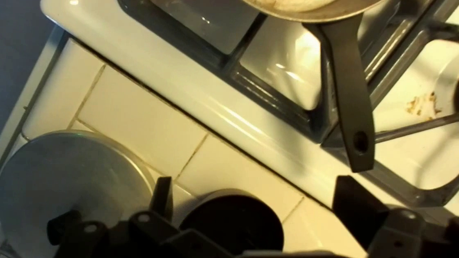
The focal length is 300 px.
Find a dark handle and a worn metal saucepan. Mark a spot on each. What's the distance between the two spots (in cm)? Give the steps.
Dark handle: pixel (336, 33), depth ≈ 19.4 cm
Worn metal saucepan: pixel (330, 17), depth ≈ 18.4 cm
Gap in the image plane ≈ 1.0 cm
Depth gap = 19.4 - 18.4 = 1.0 cm
Total distance = √(gap in the image plane² + depth gap²) = √(1.0² + 1.0²) = 1.4 cm
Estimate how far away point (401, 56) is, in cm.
25.5
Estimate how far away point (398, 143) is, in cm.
29.4
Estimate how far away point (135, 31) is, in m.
0.27
